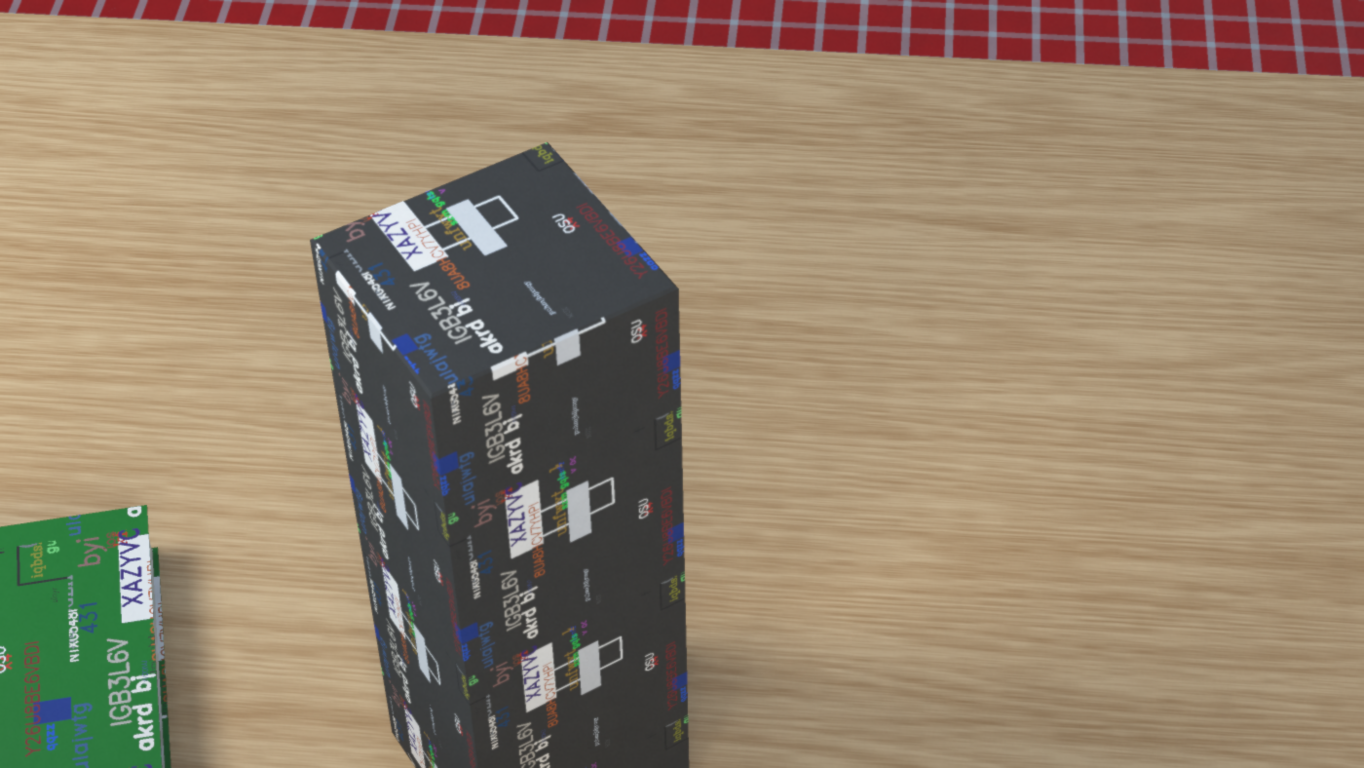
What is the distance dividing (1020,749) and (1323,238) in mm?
280

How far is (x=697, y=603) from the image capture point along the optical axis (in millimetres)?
866

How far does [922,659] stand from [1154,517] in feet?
0.35

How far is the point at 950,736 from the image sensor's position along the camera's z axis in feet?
2.71

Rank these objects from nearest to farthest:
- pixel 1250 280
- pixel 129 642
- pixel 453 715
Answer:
pixel 453 715 < pixel 129 642 < pixel 1250 280

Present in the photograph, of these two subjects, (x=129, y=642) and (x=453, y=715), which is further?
(x=129, y=642)

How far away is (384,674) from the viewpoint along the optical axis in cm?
80.4

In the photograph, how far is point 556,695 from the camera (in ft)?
2.43

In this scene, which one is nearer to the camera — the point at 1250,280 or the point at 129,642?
the point at 129,642

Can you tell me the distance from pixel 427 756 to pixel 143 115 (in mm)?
370

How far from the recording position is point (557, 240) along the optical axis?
0.67 meters

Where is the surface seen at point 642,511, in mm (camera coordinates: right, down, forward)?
(-11, 36, 706)

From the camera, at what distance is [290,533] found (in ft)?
2.92

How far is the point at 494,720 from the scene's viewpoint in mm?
732

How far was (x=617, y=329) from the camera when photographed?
0.65 metres

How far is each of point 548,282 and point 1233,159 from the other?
1.483 ft

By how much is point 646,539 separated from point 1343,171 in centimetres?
42.7

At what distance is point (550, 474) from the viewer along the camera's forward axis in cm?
67.3

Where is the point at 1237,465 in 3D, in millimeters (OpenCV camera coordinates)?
(200, 29, 906)

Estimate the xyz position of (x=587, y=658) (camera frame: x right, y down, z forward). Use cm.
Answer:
(-2.8, 8.0, 73.8)

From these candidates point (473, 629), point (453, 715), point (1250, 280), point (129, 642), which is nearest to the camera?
point (473, 629)

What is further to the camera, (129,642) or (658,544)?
(129,642)

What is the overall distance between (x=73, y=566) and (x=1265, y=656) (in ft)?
1.32
